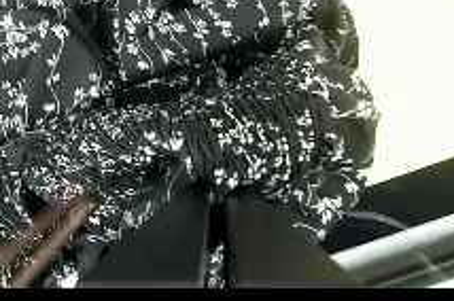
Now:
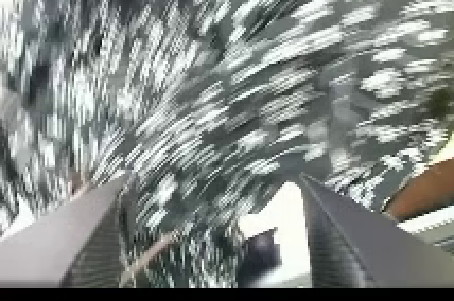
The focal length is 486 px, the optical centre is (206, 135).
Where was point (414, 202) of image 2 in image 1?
[368, 221]
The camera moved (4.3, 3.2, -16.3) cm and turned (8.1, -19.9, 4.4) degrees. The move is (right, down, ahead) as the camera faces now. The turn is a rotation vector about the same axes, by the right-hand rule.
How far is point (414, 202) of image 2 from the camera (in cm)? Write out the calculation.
In image 1: (368, 221)
Lens distortion: small
Without the rotation = (368, 221) rotated by (-8.1, 19.9, -4.4) degrees = (614, 298)
Disparity in x = 614 - 414 = 200 px
Pixels from centre = 614 - 206 = 408 px
Depth = (focal length · move right - pixels from centre · move ahead) / disparity = (486 · 4.3 - 408 · (-16.3)) / 200 = (2089.8 - (-6650.4)) / 200 = 8740.2 / 200 = 43.7 cm
